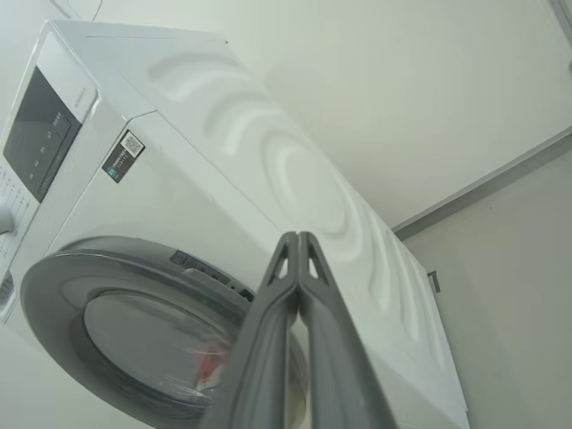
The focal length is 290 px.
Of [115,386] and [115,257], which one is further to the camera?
[115,386]

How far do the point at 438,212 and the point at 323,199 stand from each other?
0.702 m

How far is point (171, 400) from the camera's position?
0.573 metres

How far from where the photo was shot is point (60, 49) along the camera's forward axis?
0.301 meters

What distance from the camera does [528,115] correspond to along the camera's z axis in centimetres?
80.9

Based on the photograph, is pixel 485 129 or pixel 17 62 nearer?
pixel 485 129

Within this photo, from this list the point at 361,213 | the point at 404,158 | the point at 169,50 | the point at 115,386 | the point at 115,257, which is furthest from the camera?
the point at 404,158

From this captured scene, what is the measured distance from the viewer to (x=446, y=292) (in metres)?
0.793

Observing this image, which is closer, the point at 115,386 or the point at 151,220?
the point at 151,220

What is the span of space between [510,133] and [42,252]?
112.1 cm

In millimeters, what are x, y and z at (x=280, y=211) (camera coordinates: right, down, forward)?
(-7, -4, 428)

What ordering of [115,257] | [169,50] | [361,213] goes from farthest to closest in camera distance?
1. [361,213]
2. [169,50]
3. [115,257]

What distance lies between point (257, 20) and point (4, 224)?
2.395 ft

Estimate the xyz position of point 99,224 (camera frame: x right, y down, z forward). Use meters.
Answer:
(-0.240, 0.013, 0.381)

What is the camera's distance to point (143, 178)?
1.101ft

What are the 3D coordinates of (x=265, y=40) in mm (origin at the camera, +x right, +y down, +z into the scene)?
(-55, -466, 823)

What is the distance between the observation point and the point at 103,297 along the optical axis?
49.9 cm

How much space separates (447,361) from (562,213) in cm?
49.0

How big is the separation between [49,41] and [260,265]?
319 millimetres

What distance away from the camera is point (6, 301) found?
1.750ft

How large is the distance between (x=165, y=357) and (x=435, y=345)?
1.879ft

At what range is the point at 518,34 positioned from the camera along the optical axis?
0.722 meters

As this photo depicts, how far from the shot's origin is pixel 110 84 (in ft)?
1.036
